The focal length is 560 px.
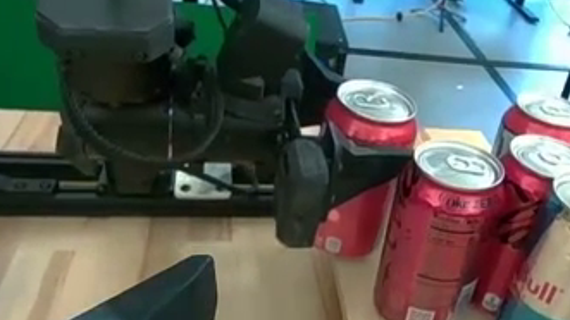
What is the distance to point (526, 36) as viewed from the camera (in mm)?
3776

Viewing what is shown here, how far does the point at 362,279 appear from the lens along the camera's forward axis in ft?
1.327

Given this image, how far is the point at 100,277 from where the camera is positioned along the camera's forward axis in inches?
18.07

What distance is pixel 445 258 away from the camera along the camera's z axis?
1.033 feet

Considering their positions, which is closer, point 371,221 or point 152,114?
point 152,114

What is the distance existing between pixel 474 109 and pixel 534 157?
101.18 inches

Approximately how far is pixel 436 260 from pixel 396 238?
0.097 feet

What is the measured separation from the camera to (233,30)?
33.4 cm

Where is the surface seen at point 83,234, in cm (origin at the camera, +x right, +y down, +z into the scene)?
(-16.8, 6.4, 50.0)

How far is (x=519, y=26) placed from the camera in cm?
395.8

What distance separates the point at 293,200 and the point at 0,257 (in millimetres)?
295

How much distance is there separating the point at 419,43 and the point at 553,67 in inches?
32.99

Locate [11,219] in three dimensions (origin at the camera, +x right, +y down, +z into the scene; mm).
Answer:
(-231, 52, 513)

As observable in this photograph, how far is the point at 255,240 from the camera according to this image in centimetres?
50.7

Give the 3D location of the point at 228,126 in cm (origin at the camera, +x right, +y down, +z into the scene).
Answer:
(-3.2, -1.9, 33.8)

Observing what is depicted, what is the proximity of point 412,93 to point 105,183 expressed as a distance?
2.488m

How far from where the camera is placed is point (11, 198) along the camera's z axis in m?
0.506

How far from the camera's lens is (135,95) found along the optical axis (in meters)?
0.300

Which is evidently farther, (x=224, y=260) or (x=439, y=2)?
(x=439, y=2)

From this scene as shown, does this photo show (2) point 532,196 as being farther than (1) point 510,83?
No

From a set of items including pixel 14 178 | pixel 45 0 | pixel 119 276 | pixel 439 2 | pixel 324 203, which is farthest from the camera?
pixel 439 2

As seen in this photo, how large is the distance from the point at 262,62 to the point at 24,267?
0.893ft

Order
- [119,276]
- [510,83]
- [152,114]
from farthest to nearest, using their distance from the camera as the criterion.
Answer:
[510,83] → [119,276] → [152,114]
